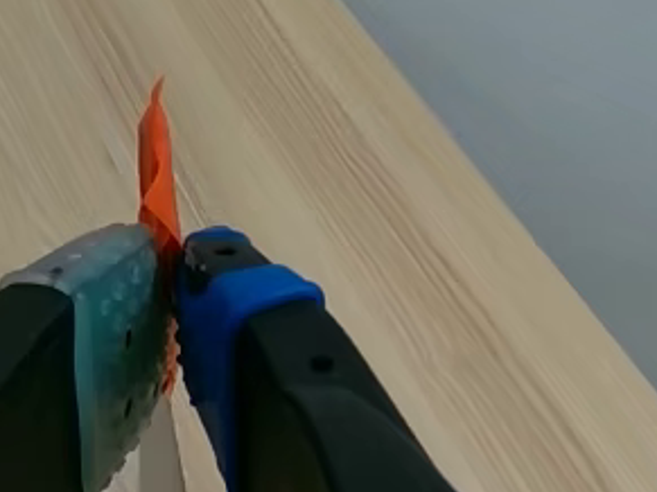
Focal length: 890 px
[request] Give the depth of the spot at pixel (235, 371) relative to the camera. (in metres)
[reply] Maybe 0.105 metres.
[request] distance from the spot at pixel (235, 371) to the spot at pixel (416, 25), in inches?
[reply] Around 33.2 inches, point to point.
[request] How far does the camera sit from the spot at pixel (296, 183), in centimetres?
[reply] Its depth is about 59.3 centimetres.
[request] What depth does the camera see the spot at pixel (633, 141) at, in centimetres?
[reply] That's 98.6 centimetres.
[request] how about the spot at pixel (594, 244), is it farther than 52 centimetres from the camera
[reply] Yep
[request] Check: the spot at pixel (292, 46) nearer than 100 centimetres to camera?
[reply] Yep
